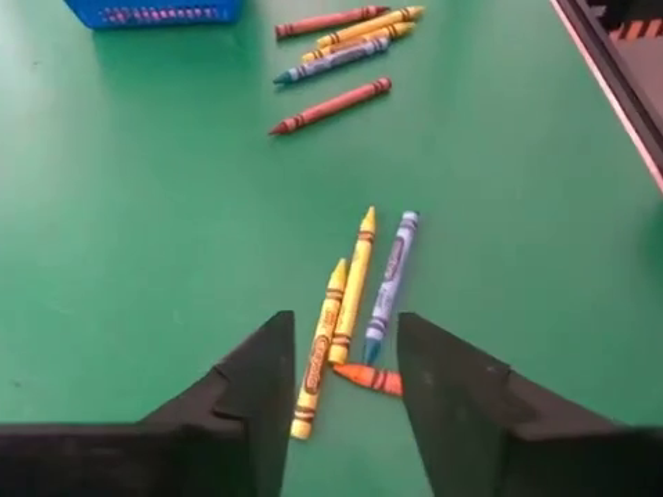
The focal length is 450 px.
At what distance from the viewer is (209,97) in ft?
1.026

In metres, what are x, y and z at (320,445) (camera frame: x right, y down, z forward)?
(-0.005, 0.087, 0.198)

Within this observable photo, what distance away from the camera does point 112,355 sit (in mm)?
219

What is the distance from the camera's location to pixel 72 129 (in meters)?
0.300

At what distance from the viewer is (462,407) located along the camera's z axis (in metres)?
0.071

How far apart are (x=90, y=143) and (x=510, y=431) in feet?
1.028

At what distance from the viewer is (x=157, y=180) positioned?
276 millimetres

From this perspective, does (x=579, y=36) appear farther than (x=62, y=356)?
Yes

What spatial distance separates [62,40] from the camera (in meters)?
0.350

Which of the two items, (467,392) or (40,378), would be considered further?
(40,378)

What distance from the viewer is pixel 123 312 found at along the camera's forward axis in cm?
23.1

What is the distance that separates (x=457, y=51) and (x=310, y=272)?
206mm

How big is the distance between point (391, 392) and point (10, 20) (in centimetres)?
42.9

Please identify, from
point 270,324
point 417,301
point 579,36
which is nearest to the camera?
point 270,324

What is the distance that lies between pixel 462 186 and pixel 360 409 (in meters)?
0.142

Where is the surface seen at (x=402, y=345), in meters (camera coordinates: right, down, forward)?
(0.016, 0.022, 0.101)

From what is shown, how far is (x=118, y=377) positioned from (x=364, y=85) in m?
0.240

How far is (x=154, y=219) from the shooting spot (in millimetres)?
261

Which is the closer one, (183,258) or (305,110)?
(183,258)

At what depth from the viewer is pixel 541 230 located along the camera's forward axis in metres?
0.253

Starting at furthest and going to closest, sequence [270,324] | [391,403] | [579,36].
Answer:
[579,36] → [391,403] → [270,324]

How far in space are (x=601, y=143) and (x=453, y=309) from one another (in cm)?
15.2

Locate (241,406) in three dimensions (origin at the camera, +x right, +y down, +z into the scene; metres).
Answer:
(-0.012, 0.022, 0.061)
